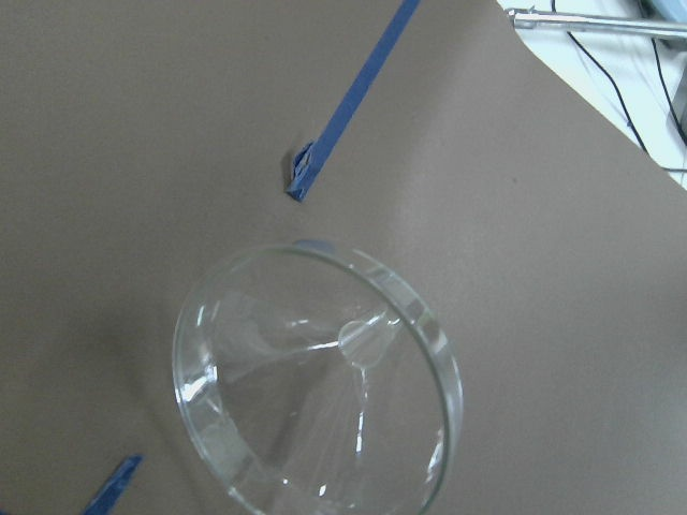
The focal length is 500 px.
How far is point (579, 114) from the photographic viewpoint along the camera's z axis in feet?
1.269

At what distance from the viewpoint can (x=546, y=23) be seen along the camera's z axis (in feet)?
1.812

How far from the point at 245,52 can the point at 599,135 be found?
0.281 meters

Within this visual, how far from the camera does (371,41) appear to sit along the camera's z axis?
31.7 centimetres

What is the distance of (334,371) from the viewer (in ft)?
0.808

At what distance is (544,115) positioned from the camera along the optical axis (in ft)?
1.211

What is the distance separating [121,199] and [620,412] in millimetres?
323

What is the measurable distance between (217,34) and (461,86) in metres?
0.164

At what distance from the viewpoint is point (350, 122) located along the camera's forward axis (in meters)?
0.293

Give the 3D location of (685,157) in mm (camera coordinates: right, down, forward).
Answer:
(438, -131, 636)

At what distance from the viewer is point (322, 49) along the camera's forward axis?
0.298m

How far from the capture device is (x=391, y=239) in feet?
0.928

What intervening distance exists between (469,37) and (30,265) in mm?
311

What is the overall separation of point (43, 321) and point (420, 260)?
0.618 ft

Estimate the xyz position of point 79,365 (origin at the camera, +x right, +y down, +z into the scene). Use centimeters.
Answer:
(-10.7, 4.3, 20.1)

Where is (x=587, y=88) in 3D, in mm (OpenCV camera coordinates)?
(287, -202, 586)

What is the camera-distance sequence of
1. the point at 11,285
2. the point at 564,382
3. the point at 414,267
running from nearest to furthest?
the point at 11,285
the point at 414,267
the point at 564,382

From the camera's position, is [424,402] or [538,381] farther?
[538,381]

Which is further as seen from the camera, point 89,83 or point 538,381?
point 538,381

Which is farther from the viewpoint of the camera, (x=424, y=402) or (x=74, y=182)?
(x=424, y=402)

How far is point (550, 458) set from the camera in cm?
28.9

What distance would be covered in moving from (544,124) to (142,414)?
0.325m

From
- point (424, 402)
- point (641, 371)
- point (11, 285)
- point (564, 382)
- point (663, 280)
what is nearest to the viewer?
point (11, 285)
